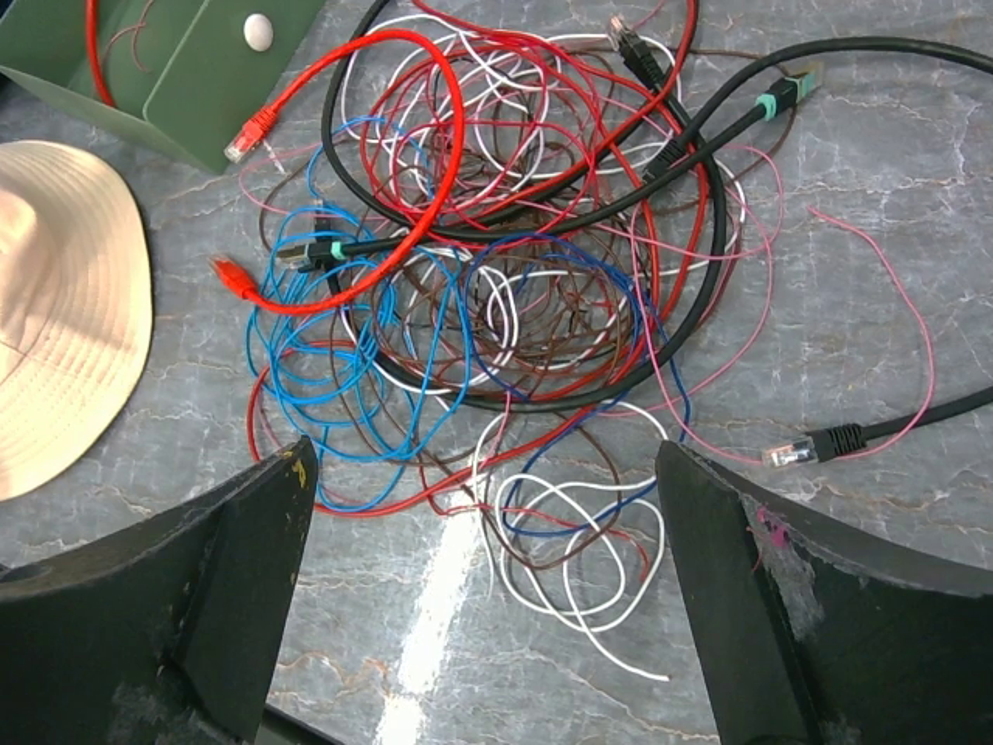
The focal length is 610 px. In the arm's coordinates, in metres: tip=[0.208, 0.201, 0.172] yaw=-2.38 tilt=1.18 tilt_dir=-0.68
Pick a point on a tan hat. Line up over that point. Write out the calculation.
Tan hat: pixel (73, 252)
Spot straight below the gripper: (574, 504)
Gap right in the picture ~ -0.326 m
Gap up in the picture ~ 0.174 m
Picture right, in the arm's axes = (cos(yaw), sin(yaw)) = (cos(-2.38), sin(-2.38)) = (-0.724, -0.690)
Picture up, in the arm's axes = (-sin(yaw), cos(yaw)) = (0.690, -0.724)
Move = gap right * picture right + gap up * picture up = -0.326 * (-0.724, -0.690) + 0.174 * (0.690, -0.724) = (0.356, 0.099) m
Target = tip + move = (0.208, 0.201) + (0.356, 0.099) = (0.564, 0.300) m
Distance to move = sqrt(0.356**2 + 0.099**2) = 0.370 m
Already lined up (within 0.02 m)? 0.370 >= 0.02, so no
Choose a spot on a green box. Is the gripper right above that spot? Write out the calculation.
Green box: pixel (183, 107)
Spot straight below the gripper: (574, 504)
Gap right in the picture ~ -0.227 m
Gap up in the picture ~ 0.246 m
Picture right, in the arm's axes = (cos(yaw), sin(yaw)) = (cos(-2.38), sin(-2.38)) = (-0.724, -0.690)
Picture up, in the arm's axes = (-sin(yaw), cos(yaw)) = (0.690, -0.724)
Move = gap right * picture right + gap up * picture up = -0.227 * (-0.724, -0.690) + 0.246 * (0.690, -0.724) = (0.334, -0.021) m
Target = tip + move = (0.208, 0.201) + (0.334, -0.021) = (0.542, 0.180) m
Distance to move = sqrt(0.334**2 + (-0.021)**2) = 0.335 m
Lined up (within 0.02 m)? 0.335 >= 0.02, so no
